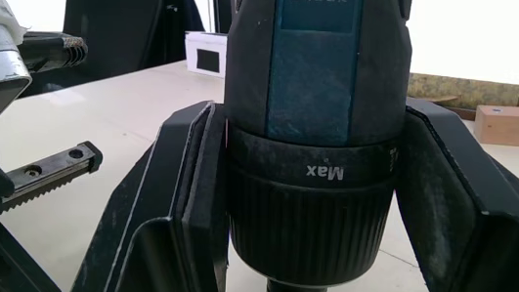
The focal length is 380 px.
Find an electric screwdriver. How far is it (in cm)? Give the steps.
Location: (319, 50)
Edge pixels: (225, 78), (405, 94)
Span in the image = √((405 − 225)² + (94 − 78)²) = 181 px
Actual span ≈ 3.6 cm
Depth = focal length × actual span / span in the image = 380 × 3.6 / 181 = 7.6 cm
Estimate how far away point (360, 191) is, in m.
0.074
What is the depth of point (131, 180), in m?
0.065
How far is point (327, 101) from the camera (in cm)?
7.1
